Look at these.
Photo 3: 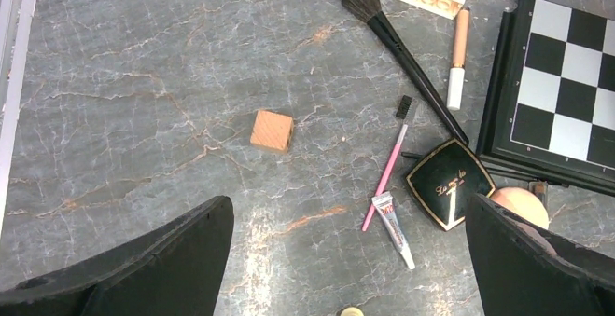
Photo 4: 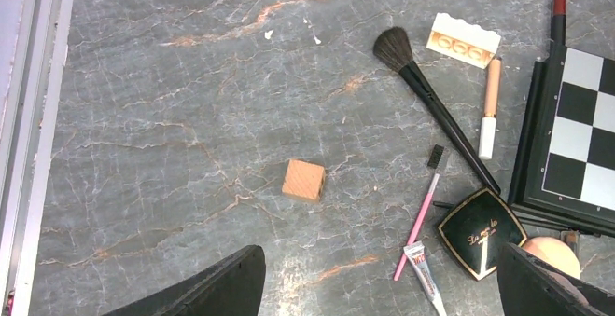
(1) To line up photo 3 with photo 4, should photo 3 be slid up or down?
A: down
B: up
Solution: A
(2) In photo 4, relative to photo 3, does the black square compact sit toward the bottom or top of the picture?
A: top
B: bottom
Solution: B
